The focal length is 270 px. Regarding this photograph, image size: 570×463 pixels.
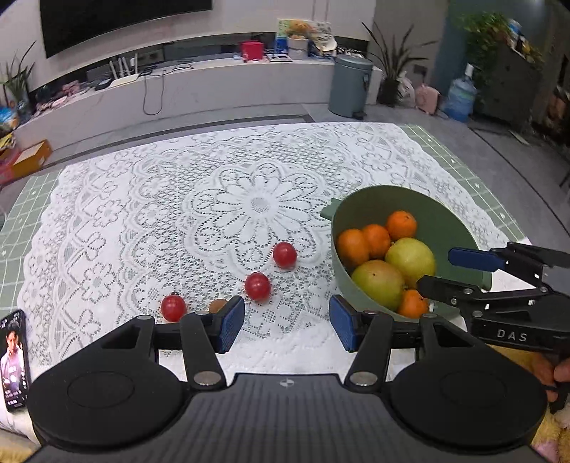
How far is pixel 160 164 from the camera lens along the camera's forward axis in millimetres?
483

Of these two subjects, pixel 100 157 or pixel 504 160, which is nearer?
pixel 100 157

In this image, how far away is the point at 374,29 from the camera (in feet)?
4.978

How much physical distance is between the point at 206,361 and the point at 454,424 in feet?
0.220

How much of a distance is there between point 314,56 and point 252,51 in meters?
0.462

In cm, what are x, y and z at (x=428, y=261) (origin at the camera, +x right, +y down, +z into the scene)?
(17.4, 2.9, 29.1)

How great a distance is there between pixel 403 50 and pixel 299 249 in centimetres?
208.3

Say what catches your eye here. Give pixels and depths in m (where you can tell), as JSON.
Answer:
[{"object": "green bowl", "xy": [442, 210], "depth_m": 0.324}, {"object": "grey bin", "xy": [351, 86], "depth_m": 1.455}, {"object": "phone", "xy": [14, 360]}, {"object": "small brown fruit", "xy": [217, 305]}]

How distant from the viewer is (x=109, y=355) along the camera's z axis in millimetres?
60

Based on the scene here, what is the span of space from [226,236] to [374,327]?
1.017ft

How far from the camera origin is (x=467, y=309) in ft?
0.490

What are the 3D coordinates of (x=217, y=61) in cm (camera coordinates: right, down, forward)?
(-45.9, -118.4, 146.0)

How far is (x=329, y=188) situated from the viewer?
454 millimetres

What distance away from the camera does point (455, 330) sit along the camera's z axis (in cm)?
7.8

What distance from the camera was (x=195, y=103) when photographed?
1.502 meters

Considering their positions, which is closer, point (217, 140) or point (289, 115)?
point (217, 140)

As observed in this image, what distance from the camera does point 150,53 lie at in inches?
51.94

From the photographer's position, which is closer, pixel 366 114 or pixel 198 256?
pixel 198 256
